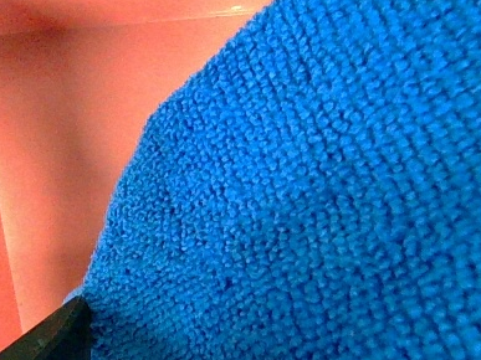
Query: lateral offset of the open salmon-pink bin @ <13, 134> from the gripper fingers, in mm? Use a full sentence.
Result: Lining my fingers up with the open salmon-pink bin @ <13, 134> takes a sideways move of 151 mm to the left.
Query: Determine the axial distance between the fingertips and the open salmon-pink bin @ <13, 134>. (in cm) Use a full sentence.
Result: The remaining forward travel before the fingers are even with the open salmon-pink bin @ <13, 134> is 20.3 cm.
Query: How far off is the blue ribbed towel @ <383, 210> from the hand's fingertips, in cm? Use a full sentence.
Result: The blue ribbed towel @ <383, 210> is located 4.3 cm from the end effector's fingertips.
